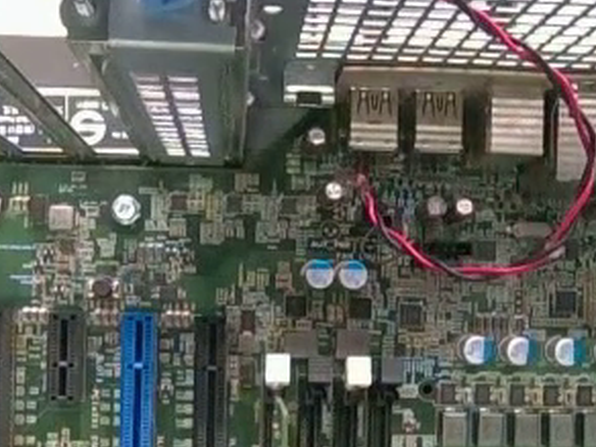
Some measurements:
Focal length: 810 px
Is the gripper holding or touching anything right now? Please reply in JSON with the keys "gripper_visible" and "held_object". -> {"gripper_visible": false, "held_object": null}
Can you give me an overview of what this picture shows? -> This is a close view of the inside of a computer, with a green circuit board crowded with small components. Metal-cased ports line the top edge below a perforated metal panel, and a red and black wire loops across the right side. Expansion slots, one of them bright blue, sit toward the lower left.
If I'm looking through this camera, how far away is the motherboard at pixel <227, 411> in centimetres? Answer in JSON. -> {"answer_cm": 23.0}
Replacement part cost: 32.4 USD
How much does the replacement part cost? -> The replacement part costs 32.4 USD.
Has the surface at <221, 362> got more than 50 centimeters of space between it and the camera? Answer in JSON. -> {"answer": false}
In this image, is the surface at <41, 162> over 10 centimeters away from the camera? Answer in JSON. -> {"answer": true}
